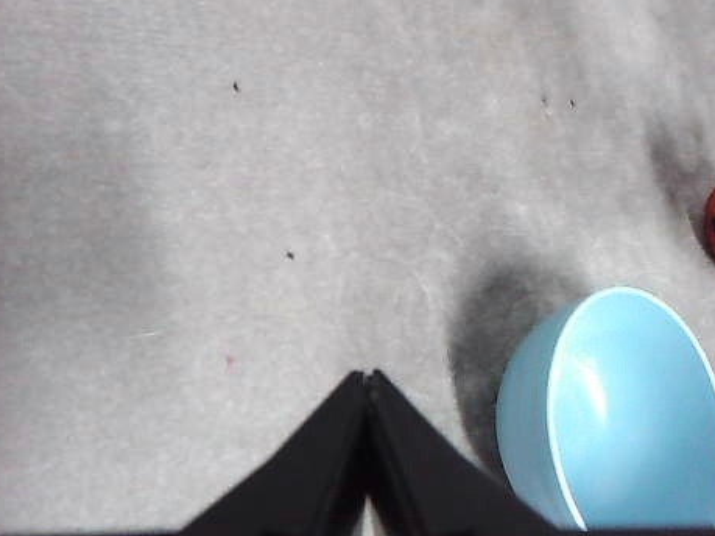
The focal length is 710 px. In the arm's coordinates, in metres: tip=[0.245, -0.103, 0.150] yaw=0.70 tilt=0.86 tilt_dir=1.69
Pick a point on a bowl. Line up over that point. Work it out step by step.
Bowl: at (619, 413)
Where the gripper would land: (138, 457)
Offset right in the picture ≈ 0.240 m
Offset up in the picture ≈ 0.025 m
Picture right, in the arm's axes = (cos(yaw), sin(yaw)) = (cos(0.70), sin(0.70)) = (0.765, 0.644)
Picture up, in the arm's axes = (-sin(yaw), cos(yaw)) = (-0.644, 0.765)
Move = offset right × picture right + offset up × picture up = 0.240 × (0.765, 0.644) + 0.025 × (-0.644, 0.765) = (0.167, 0.174) m
Target = tip + move = (0.245, -0.103) + (0.167, 0.174) = (0.412, 0.071) m
Distance to move = √(0.167² + 0.174²) = 0.241 m
Lined up to begin with (within 0.02 m)? 0.241 ≥ 0.02, so no
